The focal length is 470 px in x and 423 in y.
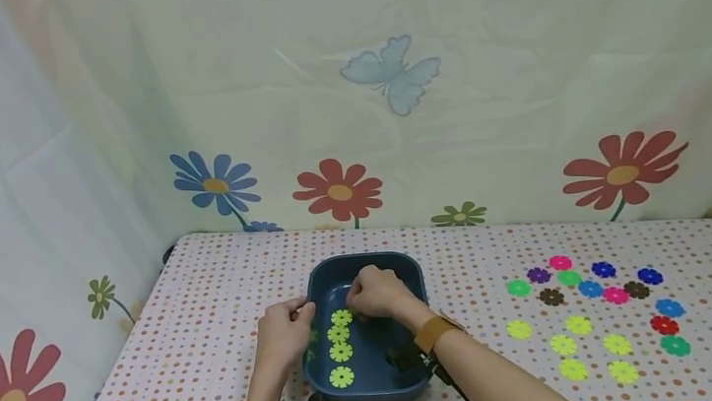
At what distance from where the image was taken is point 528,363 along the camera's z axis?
1.979 ft

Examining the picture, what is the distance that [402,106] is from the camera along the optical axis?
655mm

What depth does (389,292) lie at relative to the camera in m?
0.571

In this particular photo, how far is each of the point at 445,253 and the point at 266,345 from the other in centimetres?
36.2

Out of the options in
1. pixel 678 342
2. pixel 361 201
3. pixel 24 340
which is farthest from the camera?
pixel 361 201

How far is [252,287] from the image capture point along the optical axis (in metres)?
0.775

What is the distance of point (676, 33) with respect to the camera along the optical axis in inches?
22.45

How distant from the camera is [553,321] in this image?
25.72 inches

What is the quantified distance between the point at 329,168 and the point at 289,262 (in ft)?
0.658

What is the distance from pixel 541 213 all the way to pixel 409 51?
390mm

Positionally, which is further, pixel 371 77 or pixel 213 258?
pixel 213 258

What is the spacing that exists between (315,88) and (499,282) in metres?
0.420

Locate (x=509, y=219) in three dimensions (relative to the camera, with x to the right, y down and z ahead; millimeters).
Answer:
(263, 37, 813)

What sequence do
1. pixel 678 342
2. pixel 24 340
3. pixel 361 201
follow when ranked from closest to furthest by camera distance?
pixel 24 340 → pixel 678 342 → pixel 361 201

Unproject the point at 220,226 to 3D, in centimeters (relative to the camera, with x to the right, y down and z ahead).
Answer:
(-26.1, 5.7, 89.0)

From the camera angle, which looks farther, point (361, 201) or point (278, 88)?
point (361, 201)

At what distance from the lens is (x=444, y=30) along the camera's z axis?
573 millimetres

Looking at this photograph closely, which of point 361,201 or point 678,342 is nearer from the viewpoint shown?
point 678,342

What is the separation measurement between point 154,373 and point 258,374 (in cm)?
25.0

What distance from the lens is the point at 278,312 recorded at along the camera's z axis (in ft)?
1.914

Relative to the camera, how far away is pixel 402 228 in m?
0.850

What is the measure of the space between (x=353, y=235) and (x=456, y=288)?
22.2cm

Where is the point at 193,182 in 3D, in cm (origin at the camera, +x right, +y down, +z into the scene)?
(-27.9, -3.3, 79.8)
